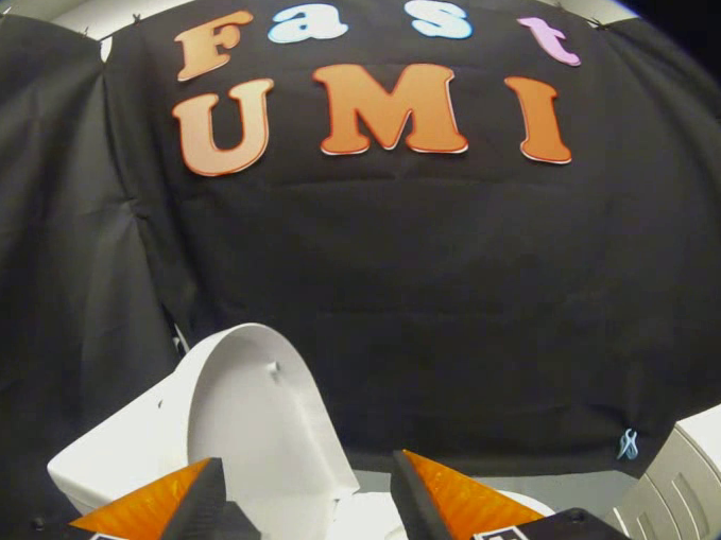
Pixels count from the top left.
* **the surface at (74, 405) depth value:** 705 millimeters
* **the surface at (441, 153) depth (from camera):** 941 millimeters
* **range to the surface at (381, 191):** 972 millimeters
* **3D distance between the surface at (353, 231) and the surface at (74, 405):** 1050 millimeters
* **the surface at (544, 290) distance to camera:** 946 millimeters
* **d(the surface at (381, 191), the surface at (544, 290)):** 577 millimeters
